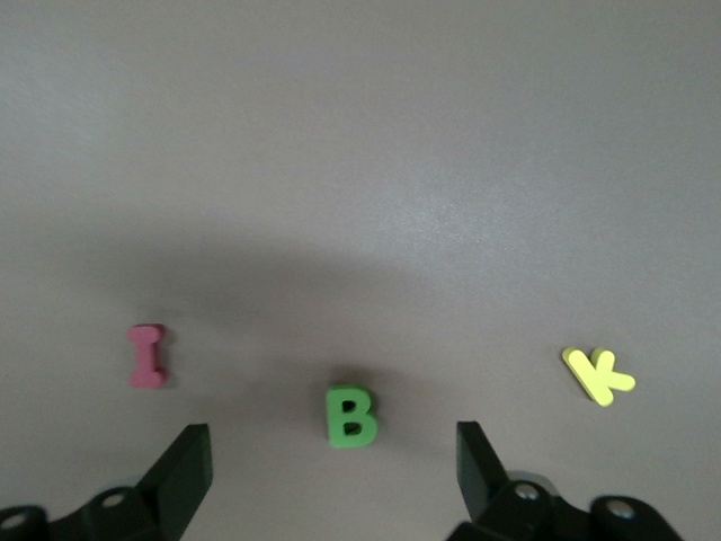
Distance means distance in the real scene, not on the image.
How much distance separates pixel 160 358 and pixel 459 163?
18.5cm

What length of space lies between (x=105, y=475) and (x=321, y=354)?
0.134 metres

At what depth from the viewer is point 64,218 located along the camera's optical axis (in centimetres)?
22.4

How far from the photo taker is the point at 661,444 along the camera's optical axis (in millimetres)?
229

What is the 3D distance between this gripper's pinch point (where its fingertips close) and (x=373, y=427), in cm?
6.4

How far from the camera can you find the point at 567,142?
0.725ft

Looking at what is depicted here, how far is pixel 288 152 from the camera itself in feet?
0.727

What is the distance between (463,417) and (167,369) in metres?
0.158

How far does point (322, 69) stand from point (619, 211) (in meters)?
0.168

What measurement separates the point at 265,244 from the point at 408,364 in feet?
0.317

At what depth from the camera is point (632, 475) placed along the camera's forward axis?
230mm

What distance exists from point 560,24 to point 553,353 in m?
0.168

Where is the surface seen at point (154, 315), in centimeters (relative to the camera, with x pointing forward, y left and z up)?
(22.6, 10.8, -2.2)

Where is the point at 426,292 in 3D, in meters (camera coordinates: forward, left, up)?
(0.225, -0.033, -0.010)

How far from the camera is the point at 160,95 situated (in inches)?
8.67

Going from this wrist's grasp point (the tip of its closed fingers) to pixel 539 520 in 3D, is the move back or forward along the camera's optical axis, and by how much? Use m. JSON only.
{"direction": "back", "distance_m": 0.069}

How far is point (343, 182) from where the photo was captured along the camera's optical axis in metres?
0.222

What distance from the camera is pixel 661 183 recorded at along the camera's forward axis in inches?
8.73

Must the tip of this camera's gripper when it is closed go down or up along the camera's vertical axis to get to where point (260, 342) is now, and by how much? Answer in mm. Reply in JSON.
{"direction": "up", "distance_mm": 23}

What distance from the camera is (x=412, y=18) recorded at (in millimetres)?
218

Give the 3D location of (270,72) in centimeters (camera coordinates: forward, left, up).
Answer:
(22.0, 4.7, 10.1)

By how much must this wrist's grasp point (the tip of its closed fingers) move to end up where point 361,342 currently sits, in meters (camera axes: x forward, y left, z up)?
(0.063, -0.010, 0.024)
